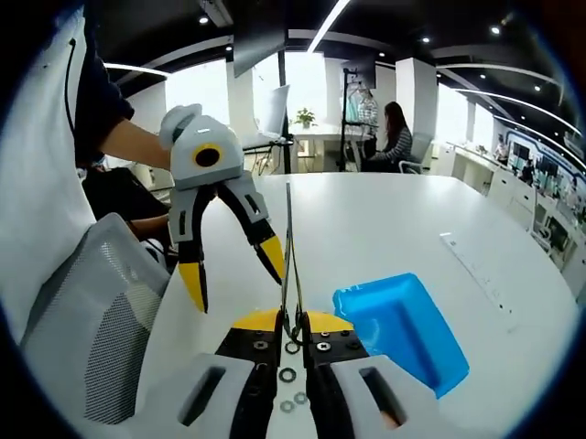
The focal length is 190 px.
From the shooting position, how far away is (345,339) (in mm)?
73

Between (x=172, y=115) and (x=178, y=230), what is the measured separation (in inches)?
4.49

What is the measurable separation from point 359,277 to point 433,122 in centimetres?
453.6

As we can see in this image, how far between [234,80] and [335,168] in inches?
119.11

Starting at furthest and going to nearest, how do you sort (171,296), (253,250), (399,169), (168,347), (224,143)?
(399,169)
(253,250)
(171,296)
(168,347)
(224,143)

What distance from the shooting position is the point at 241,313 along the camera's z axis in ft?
0.786

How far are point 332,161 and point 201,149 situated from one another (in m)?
2.744

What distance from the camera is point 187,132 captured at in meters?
0.139

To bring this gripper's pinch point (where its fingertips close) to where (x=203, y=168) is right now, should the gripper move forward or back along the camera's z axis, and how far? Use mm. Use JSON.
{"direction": "forward", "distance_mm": 39}

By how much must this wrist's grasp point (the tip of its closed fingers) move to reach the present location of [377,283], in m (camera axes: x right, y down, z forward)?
(0.099, 0.013, 0.090)

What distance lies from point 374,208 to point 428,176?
0.533 m

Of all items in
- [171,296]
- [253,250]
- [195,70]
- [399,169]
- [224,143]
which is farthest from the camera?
[195,70]

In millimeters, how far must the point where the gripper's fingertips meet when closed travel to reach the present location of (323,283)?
168

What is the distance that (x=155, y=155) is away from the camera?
0.204 meters

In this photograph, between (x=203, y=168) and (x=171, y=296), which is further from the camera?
(x=171, y=296)

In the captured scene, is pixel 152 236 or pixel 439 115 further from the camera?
pixel 439 115

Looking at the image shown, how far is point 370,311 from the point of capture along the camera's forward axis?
0.230 metres

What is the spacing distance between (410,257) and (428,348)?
190 mm

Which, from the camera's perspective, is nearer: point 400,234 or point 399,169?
point 400,234

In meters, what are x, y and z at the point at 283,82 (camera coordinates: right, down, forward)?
(-0.051, -0.669, 0.742)

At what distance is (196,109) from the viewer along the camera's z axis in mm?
153

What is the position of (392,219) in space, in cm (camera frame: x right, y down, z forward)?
(24.0, -0.8, 43.0)

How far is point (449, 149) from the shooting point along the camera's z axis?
2103 mm

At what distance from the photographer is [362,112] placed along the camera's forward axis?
5.282 ft

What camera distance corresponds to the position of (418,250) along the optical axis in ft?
1.092

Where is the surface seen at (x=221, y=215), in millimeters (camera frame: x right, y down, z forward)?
(-187, -21, 470)

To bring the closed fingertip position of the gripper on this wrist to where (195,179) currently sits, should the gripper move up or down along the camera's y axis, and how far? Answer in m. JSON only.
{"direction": "up", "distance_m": 0.105}
